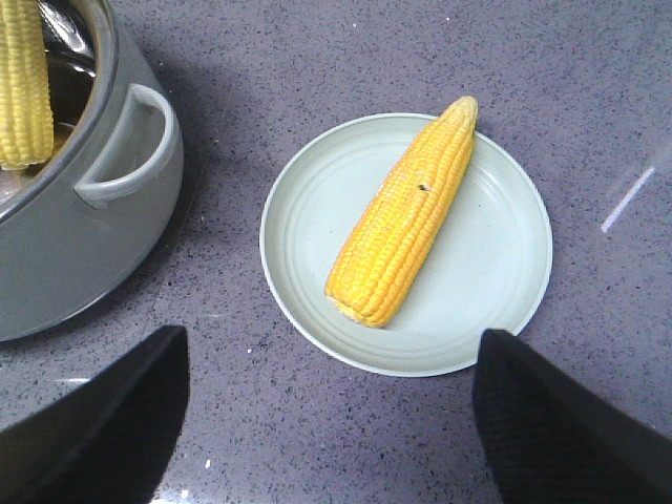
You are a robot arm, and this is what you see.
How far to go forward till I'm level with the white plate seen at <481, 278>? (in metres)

Approx. 0.220 metres.

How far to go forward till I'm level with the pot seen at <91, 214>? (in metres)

Approx. 0.173 metres.

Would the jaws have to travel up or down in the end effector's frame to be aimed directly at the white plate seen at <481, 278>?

Down.

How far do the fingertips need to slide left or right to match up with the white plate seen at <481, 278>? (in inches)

Right 4.0 inches.

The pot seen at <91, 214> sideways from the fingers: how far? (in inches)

Left 5.2 inches.

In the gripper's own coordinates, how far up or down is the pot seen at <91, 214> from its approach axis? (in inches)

Down 0.8 inches.

